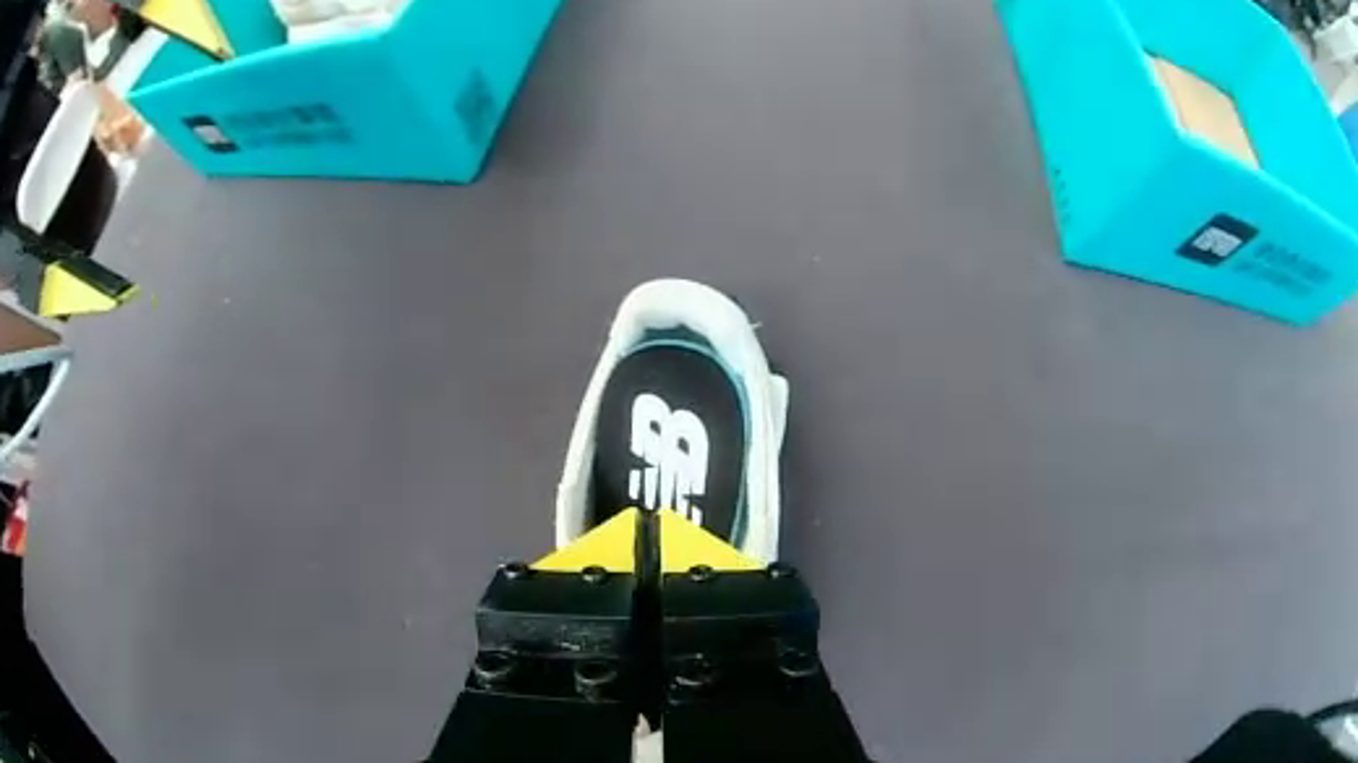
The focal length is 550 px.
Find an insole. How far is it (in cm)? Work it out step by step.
Pixel: (672, 411)
Opposite edges: (596, 430), (742, 440)
Span in the image = sqrt((742 - 596)^2 + (440 - 430)^2) = 146 px
True span: about 5.5 cm
Distance = focal length * true span / span in the image = 550 * 5.5 / 146 = 20.7 cm
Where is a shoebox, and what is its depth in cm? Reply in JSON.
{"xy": [398, 100], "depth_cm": 28.7}
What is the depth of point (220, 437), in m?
0.312
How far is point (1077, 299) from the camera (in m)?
0.282
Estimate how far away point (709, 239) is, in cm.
32.6
